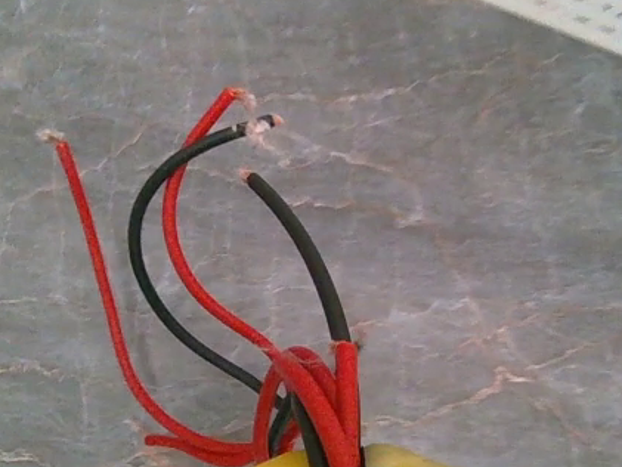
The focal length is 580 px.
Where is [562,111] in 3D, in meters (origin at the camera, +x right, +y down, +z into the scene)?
(0.107, -0.052, 0.243)

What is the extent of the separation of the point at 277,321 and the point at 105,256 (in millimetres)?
62

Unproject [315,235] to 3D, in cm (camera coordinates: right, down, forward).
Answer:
(0.2, 0.1, 21.3)

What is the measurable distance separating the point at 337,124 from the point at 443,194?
0.161ft

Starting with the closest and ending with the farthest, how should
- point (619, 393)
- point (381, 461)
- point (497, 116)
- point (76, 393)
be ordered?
1. point (381, 461)
2. point (76, 393)
3. point (619, 393)
4. point (497, 116)

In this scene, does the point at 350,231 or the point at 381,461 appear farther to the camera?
the point at 350,231

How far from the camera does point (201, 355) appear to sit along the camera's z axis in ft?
0.629

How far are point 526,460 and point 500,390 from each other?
0.026m

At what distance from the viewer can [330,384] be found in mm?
88

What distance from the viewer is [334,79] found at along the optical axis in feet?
0.762

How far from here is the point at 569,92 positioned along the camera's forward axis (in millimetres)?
246

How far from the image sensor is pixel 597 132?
24.2cm

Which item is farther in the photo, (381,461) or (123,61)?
(123,61)

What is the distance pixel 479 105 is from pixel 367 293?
93 mm

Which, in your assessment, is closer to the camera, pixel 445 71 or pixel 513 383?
pixel 513 383

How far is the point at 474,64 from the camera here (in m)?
0.243

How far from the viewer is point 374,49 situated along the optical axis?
23.8 cm

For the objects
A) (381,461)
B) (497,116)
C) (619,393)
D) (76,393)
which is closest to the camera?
(381,461)

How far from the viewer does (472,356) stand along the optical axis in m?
0.208

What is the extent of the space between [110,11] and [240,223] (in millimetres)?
96

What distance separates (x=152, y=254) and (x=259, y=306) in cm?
4.1

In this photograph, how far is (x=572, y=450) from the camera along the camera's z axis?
203 millimetres

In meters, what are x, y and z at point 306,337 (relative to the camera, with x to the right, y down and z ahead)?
(-0.001, 0.036, 0.202)
